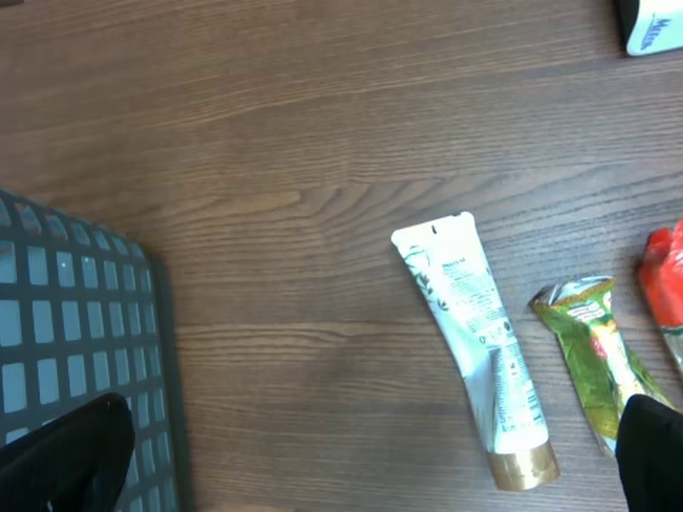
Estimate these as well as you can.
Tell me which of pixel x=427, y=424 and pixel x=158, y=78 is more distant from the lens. Pixel x=158, y=78.
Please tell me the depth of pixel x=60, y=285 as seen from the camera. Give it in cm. Roughly 31.1 centimetres.
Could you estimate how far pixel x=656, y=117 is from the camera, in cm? Roughly 36.1 centimetres.
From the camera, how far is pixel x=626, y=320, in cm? Roughly 35.1 centimetres.
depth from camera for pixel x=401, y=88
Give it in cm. Roughly 42.2 centimetres.
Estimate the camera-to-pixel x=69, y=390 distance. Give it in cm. Roughly 29.9 centimetres.
